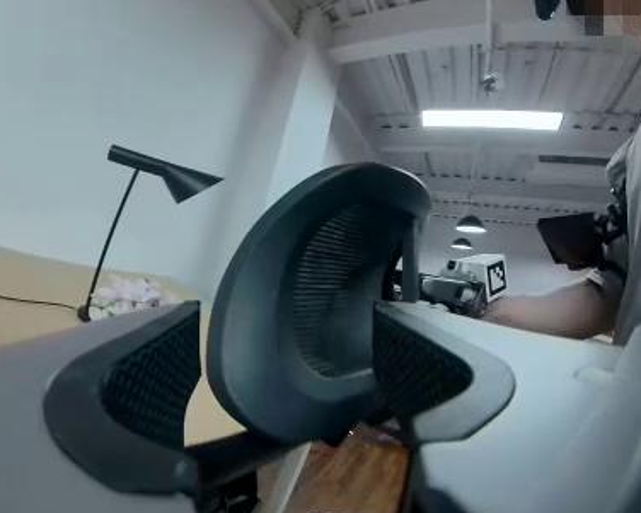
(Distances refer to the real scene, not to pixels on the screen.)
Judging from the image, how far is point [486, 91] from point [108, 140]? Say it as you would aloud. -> two hundred twenty-five centimetres
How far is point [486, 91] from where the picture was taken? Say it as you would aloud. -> one hundred forty centimetres
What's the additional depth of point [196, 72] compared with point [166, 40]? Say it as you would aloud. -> twenty-one centimetres
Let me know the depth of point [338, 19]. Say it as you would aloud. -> one hundred forty-eight centimetres
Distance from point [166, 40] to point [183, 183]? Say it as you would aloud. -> ninety-one centimetres
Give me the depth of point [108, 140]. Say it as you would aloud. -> seventy-five centimetres
